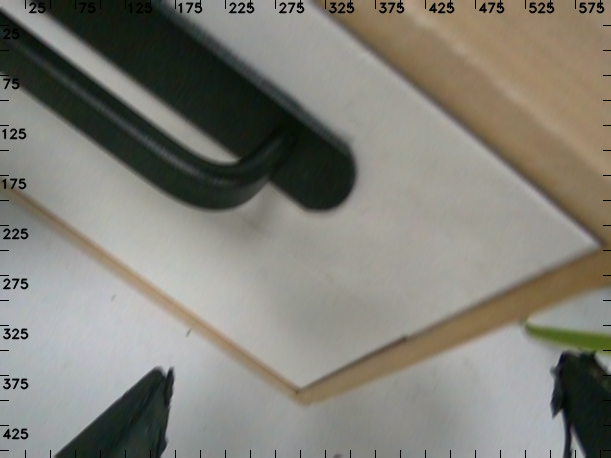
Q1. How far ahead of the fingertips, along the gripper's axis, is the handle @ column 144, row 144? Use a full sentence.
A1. The approach-axis offset between the TCP and the handle @ column 144, row 144 is 0.034 meters.

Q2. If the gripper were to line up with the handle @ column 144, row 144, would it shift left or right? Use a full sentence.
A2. The lateral correction needed for the handle @ column 144, row 144 is to the left.

